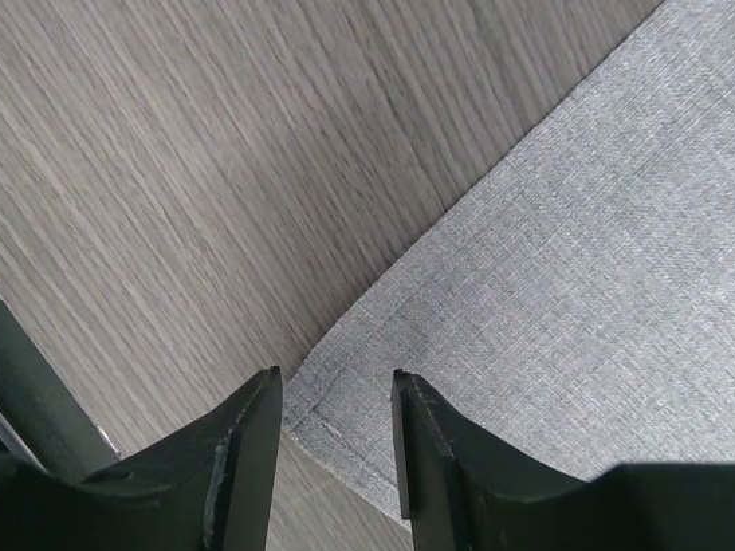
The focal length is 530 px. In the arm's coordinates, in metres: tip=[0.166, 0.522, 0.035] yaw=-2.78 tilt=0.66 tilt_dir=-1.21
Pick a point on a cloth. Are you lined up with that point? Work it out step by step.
Cloth: pixel (585, 304)
Spot straight below the gripper: (339, 369)
Error right in the picture ≈ 0.074 m
Error up in the picture ≈ 0.021 m
Picture right, in the arm's axes = (cos(yaw), sin(yaw)) = (cos(-2.78), sin(-2.78)) = (-0.935, -0.354)
Picture up, in the arm's axes = (-sin(yaw), cos(yaw)) = (0.354, -0.935)
Move = error right × picture right + error up × picture up = 0.074 × (-0.935, -0.354) + 0.021 × (0.354, -0.935) = (-0.062, -0.046) m
Target = tip + move = (0.166, 0.522) + (-0.062, -0.046) = (0.104, 0.476) m
Length of the move = √((-0.062)² + (-0.046)²) = 0.077 m
Lined up (within 0.02 m)? 0.077 ≥ 0.02, so no
